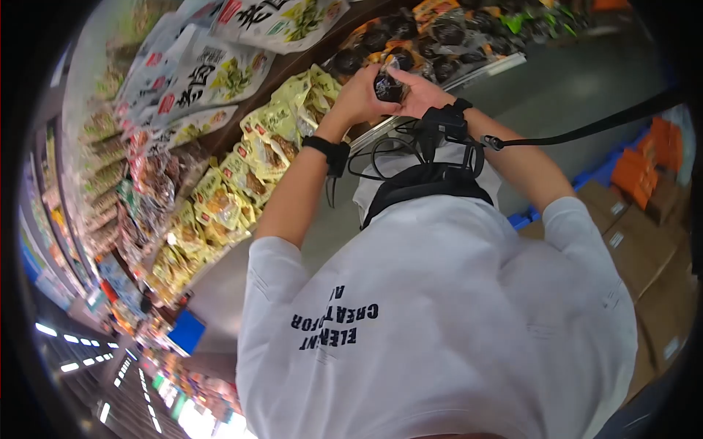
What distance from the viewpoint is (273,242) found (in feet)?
0.93

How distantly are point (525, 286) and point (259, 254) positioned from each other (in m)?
0.31

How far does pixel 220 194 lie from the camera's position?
653mm

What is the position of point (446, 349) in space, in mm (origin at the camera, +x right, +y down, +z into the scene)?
(64, 97, 146)

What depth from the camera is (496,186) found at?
467 millimetres

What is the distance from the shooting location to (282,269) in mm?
266

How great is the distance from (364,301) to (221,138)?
2.027ft

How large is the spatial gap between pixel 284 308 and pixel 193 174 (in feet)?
2.02

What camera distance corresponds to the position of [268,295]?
0.777 feet

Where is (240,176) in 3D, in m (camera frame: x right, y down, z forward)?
(-0.405, -0.157, 0.647)

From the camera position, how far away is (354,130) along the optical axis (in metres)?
0.61

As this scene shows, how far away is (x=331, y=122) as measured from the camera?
34.4 cm

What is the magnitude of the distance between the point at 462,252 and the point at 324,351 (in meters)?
0.18

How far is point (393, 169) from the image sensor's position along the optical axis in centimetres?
55.6

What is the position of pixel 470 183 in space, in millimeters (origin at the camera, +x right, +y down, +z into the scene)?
(173, -66, 332)

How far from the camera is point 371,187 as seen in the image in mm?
536
